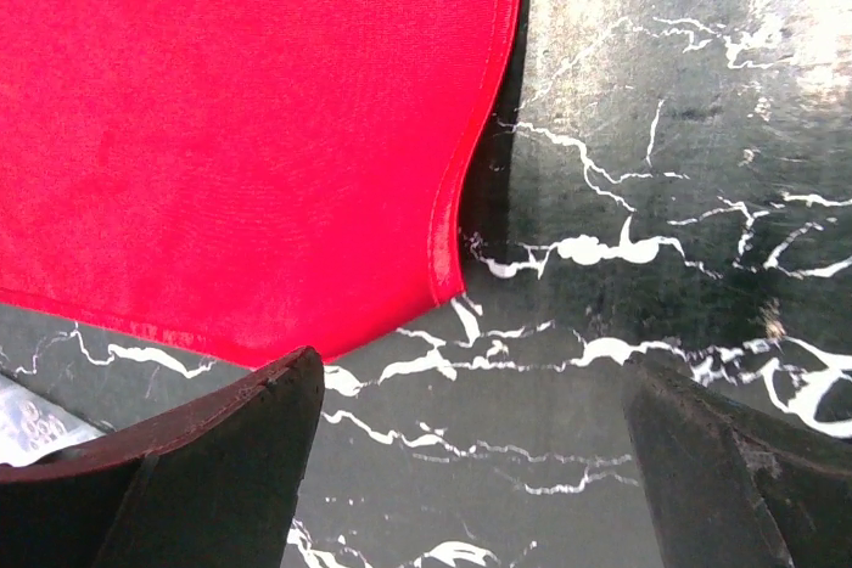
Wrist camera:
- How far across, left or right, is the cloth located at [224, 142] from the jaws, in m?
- 0.089m to the left
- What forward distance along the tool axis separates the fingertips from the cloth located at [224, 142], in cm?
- 8.0cm
